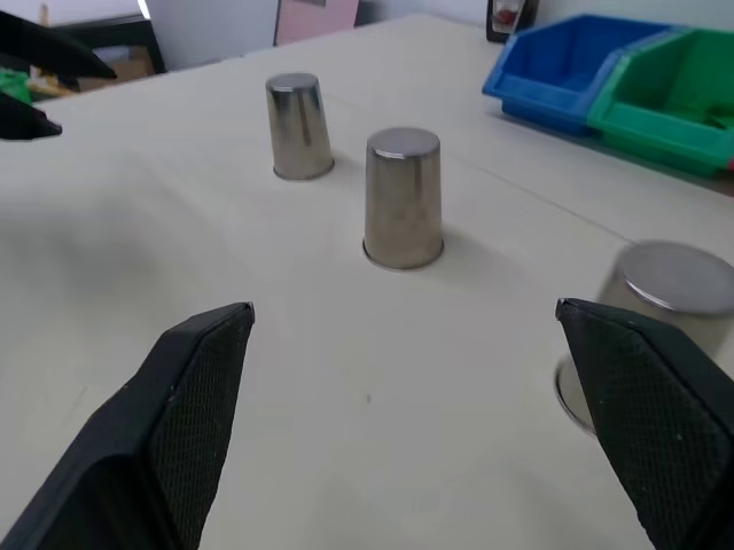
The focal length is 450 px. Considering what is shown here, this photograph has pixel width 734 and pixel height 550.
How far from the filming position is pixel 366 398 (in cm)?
23.3

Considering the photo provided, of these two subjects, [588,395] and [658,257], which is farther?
[658,257]

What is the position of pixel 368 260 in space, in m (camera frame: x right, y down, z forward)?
(0.006, -0.010, 0.322)

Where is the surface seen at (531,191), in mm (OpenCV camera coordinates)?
(145, -70, 382)

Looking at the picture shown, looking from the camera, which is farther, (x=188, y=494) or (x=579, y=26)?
(x=579, y=26)

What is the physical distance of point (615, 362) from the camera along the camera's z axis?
0.264 ft

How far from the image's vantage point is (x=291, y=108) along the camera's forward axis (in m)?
0.377

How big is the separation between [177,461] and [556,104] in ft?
1.564

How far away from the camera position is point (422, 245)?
11.86 inches

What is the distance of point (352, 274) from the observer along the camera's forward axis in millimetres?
312

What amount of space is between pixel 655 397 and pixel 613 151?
0.437 metres

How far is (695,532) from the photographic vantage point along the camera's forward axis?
61 millimetres

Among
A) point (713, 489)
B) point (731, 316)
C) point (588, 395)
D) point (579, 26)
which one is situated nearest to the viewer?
point (713, 489)

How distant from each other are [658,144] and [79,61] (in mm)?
456

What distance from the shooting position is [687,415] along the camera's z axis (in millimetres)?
62

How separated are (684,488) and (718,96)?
563 millimetres

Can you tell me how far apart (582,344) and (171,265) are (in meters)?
0.293

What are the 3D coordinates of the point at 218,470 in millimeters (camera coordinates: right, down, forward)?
(-24, 34, 77)

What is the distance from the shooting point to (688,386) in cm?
6.3

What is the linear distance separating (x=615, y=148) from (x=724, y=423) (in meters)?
0.450

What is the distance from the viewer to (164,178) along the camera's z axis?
0.433m

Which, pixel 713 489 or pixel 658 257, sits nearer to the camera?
pixel 713 489

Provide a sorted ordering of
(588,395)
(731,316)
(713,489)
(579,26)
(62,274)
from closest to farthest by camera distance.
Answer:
(713,489) < (588,395) < (731,316) < (62,274) < (579,26)
